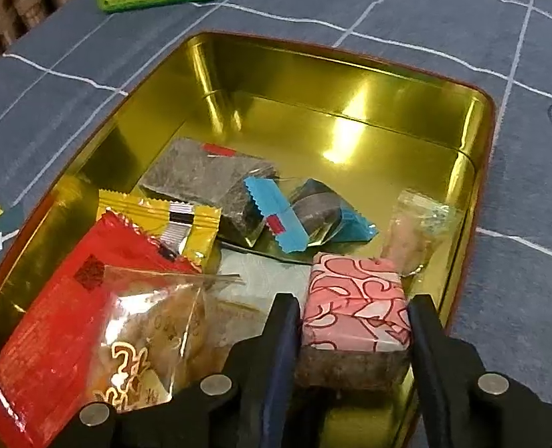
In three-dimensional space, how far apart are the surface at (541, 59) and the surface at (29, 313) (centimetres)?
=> I'd say 35.8 centimetres.
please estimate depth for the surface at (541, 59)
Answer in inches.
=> It's roughly 9.7 inches from the lens.
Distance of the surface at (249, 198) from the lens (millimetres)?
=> It's 182 millimetres away.
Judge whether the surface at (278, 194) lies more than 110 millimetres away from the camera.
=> yes
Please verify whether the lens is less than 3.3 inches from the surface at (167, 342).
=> no
